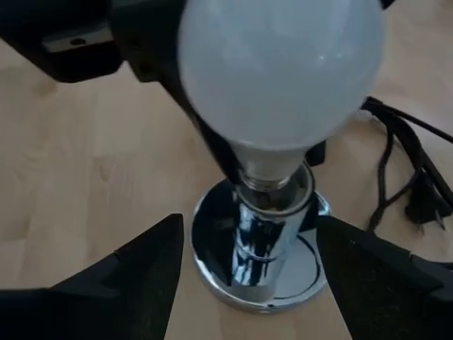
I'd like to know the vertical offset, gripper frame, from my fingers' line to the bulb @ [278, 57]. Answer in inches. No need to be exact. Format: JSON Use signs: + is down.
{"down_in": -2}
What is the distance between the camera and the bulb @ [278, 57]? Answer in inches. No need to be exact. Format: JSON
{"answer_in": 3}
